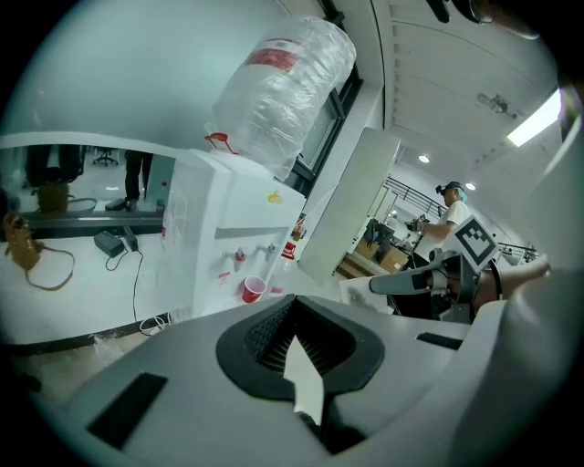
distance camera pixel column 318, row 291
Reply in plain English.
Roughly 1472 mm.
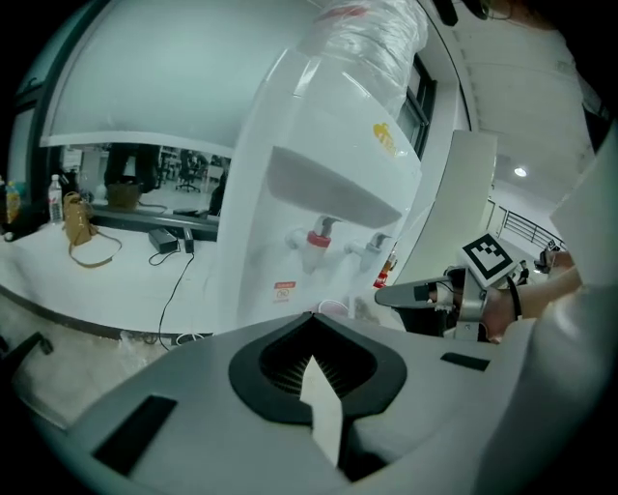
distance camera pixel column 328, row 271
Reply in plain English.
Roughly 252 mm.
